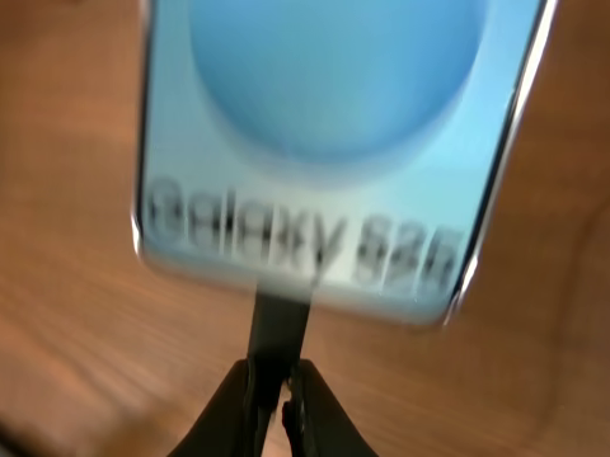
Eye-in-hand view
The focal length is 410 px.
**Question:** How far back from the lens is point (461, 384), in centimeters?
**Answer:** Roughly 27.9 cm

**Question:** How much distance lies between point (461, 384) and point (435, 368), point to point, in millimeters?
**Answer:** Roughly 18 mm

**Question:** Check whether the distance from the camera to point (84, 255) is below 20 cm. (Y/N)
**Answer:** N

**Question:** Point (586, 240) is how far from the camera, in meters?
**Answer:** Roughly 0.263 m

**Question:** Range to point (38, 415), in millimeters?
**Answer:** Roughly 429 mm

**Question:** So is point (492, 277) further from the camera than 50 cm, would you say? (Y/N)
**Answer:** N

